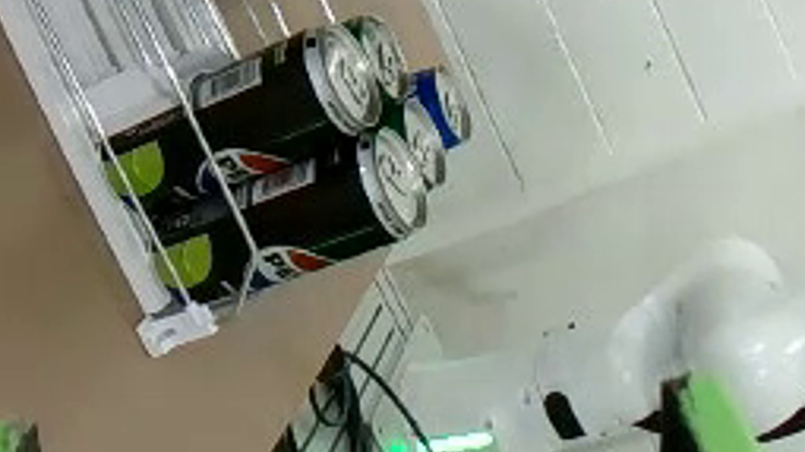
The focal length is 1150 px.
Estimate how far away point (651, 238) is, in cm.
224.8
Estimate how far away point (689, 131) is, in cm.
216.0
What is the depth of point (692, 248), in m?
2.234
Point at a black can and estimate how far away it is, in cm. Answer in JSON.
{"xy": [276, 109], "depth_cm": 52.6}
